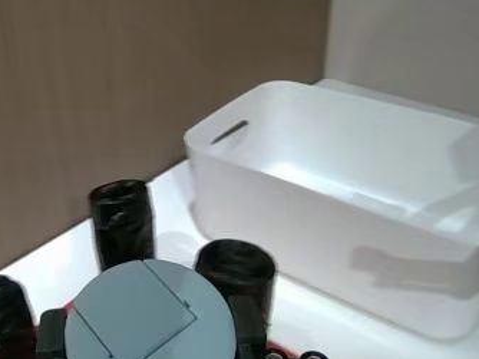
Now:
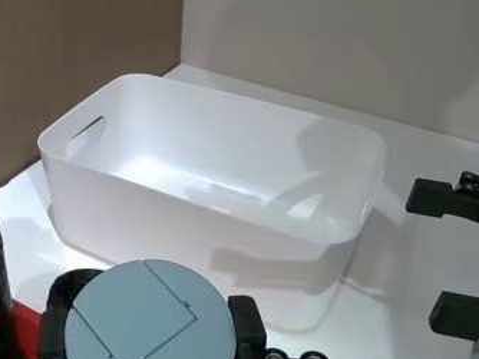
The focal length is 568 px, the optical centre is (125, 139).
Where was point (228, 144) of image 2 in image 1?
[373, 152]
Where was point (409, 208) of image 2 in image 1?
out of view
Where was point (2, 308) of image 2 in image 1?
hidden
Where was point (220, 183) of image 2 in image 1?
[363, 191]
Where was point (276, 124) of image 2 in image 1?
[425, 132]
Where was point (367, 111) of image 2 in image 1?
out of view
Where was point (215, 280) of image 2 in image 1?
[354, 279]
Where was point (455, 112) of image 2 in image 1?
out of view
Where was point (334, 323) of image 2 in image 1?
out of view
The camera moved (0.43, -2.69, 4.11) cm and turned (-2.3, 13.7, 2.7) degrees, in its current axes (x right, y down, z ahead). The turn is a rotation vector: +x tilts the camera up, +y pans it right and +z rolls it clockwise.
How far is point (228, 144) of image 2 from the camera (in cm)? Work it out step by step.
In image 1: (373, 152)
Lens distortion: small
With the camera's turn undone = (373, 152) rotated by (2.3, -13.7, -2.7) degrees = (224, 121)
Disparity in y = 121 - 144 = -23 px
Pixels from centre = 121 - 139 = -18 px
Depth = (focal length × move down - pixels from centre × move ahead) / disparity = (568 × (-2.69) - (-18) × 4.11) / (-23) = (-1527.92 - (-73.98)) / (-23) = -1453.94 / (-23) = 63.2 cm
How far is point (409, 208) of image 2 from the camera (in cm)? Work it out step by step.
In image 1: out of view, so can't triangulate
Estimated depth ≈ 29.8 cm
